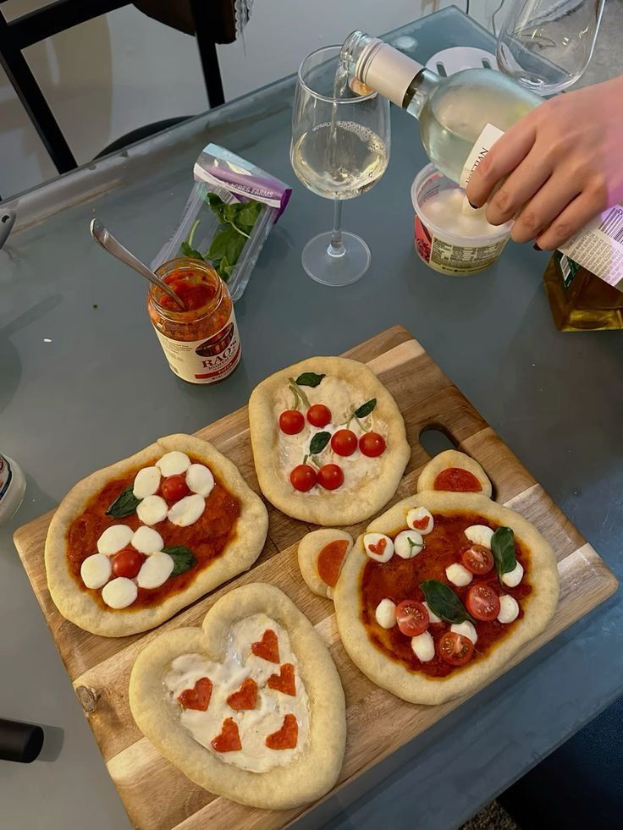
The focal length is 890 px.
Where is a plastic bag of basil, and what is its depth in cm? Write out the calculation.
Location: (228, 217)
Edge pixels: (212, 264), (245, 159)
Apparent size = √((245 − 212)² + (264 − 159)²) = 110 px
True size ≈ 11.2 cm
Depth = focal length × true size / apparent size = 890 × 11.2 / 110 = 90.6 cm
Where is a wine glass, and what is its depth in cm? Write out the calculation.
Location: (336, 157)
Edge pixels: (334, 46), (339, 284)
Apparent size = √((339 − 334)² + (284 − 46)²) = 238 px
True size ≈ 20.9 cm
Depth = focal length × true size / apparent size = 890 × 20.9 / 238 = 78.2 cm
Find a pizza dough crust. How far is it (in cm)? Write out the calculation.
Location: (472, 670)
Edge pixels: (354, 662), (545, 541)
Apparent size = √((545 − 354)² + (662 − 541)²) = 226 px
True size ≈ 18.0 cm
Depth = focal length × true size / apparent size = 890 × 18.0 / 226 = 70.9 cm
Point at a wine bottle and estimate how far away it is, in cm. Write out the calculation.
Location: (442, 102)
Edge pixels: (342, 50), (501, 133)
Apparent size = √((501 − 342)² + (133 − 50)²) = 179 px
True size ≈ 14.3 cm
Depth = focal length × true size / apparent size = 890 × 14.3 / 179 = 71.1 cm
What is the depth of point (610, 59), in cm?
110.5
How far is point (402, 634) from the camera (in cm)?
71.3
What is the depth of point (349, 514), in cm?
75.8
